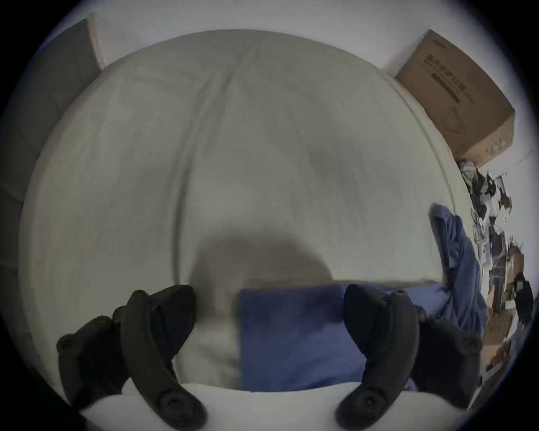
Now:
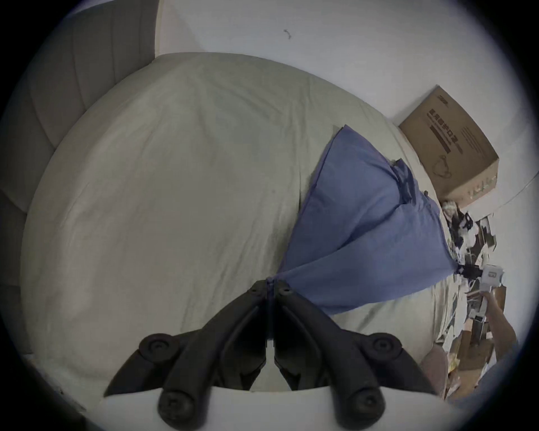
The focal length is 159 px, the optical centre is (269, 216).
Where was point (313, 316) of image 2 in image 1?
on the gripper
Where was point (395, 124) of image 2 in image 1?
[391, 75]
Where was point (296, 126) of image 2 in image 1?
[215, 86]
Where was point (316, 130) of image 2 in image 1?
[253, 82]
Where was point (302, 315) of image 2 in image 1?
on the gripper
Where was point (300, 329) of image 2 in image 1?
on the gripper
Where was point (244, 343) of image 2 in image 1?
on the gripper
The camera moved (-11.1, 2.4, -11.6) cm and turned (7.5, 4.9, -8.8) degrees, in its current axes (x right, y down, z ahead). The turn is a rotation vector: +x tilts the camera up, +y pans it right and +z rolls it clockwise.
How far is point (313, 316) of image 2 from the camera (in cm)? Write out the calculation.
Match in image 1: it moves with the camera, so can't triangulate
Depth ≈ 6.5 cm
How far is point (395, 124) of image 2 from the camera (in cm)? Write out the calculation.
Match in image 1: (391, 75)
Lens distortion: too large to triangulate
Depth ≈ 75.1 cm
